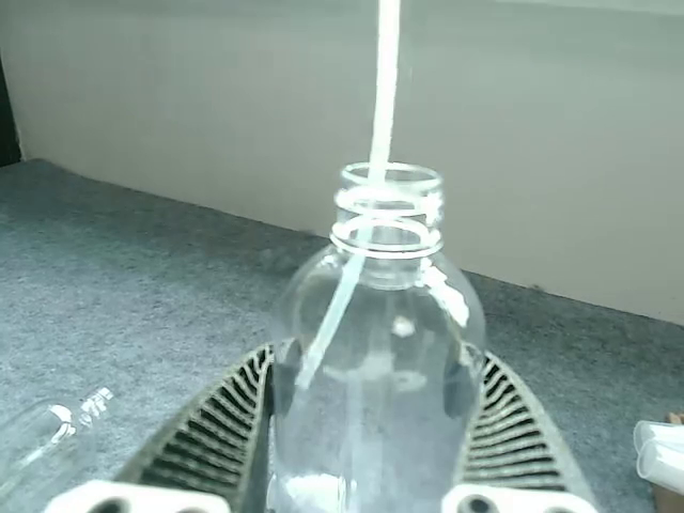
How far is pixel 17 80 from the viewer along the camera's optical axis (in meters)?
0.624

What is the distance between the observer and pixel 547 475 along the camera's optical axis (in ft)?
0.262

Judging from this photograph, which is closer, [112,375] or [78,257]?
[112,375]

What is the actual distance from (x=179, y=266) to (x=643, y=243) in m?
0.416

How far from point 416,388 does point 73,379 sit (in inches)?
11.85

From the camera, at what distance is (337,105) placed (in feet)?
1.553

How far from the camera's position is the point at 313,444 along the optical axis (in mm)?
96

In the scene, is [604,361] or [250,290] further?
[250,290]

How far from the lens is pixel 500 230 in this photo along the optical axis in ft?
1.518

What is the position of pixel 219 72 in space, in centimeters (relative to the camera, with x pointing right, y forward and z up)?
(-14.1, 50.7, 19.4)

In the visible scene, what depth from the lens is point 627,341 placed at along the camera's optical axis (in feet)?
1.315

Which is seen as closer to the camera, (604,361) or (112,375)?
(112,375)

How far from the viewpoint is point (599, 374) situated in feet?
1.182

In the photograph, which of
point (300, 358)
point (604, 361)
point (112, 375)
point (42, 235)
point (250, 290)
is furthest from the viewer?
point (42, 235)

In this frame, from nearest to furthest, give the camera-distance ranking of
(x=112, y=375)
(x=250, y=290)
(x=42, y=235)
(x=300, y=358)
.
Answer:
(x=300, y=358), (x=112, y=375), (x=250, y=290), (x=42, y=235)

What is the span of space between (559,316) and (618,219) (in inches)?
3.84

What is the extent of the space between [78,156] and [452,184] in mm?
493

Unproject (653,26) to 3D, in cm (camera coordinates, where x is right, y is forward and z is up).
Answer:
(22.0, 35.3, 17.0)

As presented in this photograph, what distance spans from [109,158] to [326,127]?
0.312m

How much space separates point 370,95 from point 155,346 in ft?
0.954

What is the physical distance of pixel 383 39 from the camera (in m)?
0.433

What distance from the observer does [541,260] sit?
458 millimetres

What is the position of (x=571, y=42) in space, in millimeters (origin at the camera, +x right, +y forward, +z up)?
(170, 379, 169)
